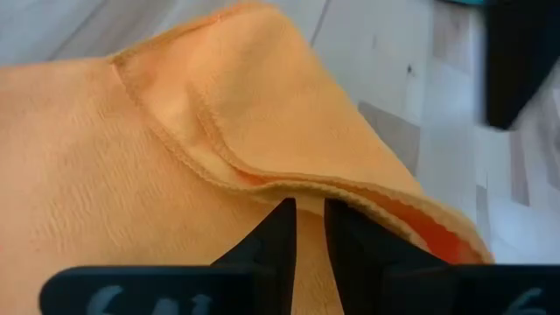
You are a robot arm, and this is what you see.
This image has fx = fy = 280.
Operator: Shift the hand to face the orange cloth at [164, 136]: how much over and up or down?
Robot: About 6.5 cm left and 2.1 cm up.
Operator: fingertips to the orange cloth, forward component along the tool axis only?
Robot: Estimated 3.1 cm.
